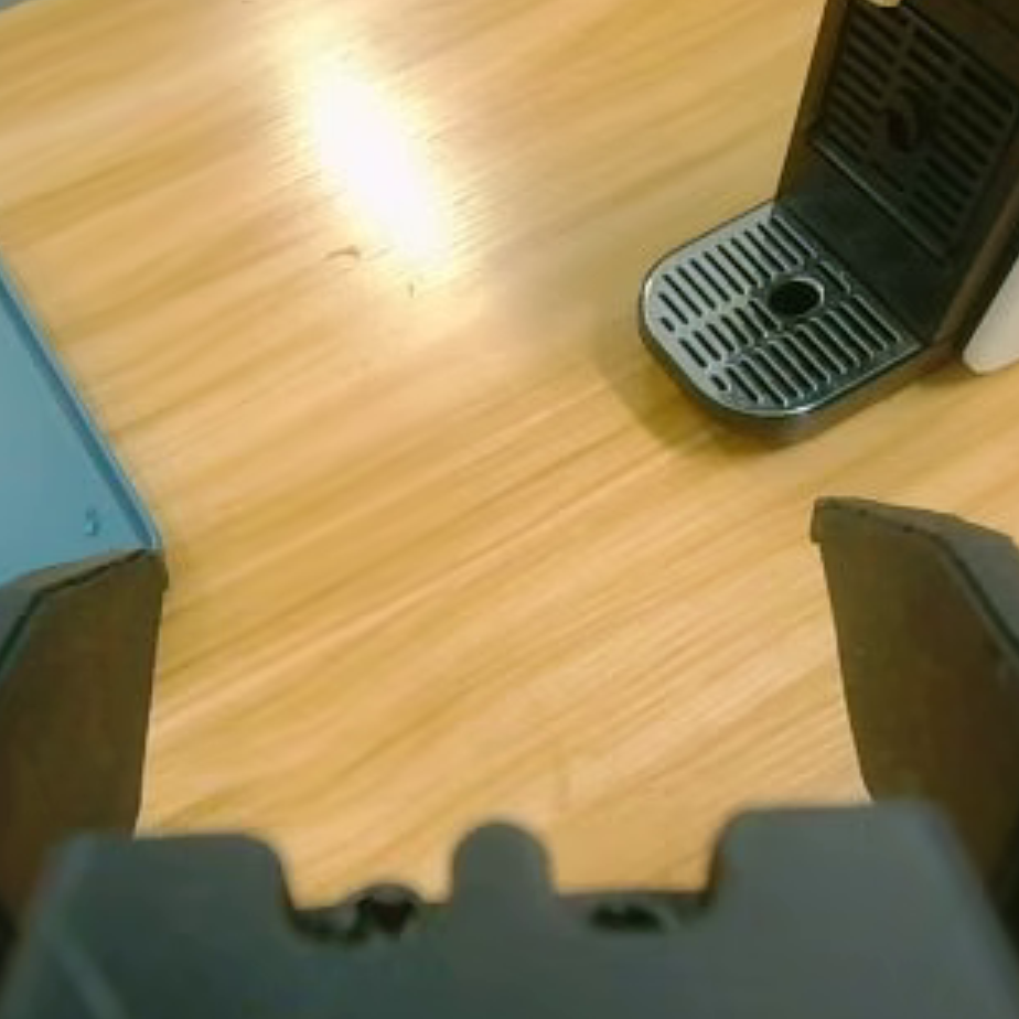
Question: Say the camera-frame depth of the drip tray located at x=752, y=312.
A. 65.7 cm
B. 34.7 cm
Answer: B

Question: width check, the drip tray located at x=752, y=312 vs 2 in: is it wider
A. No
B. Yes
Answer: B

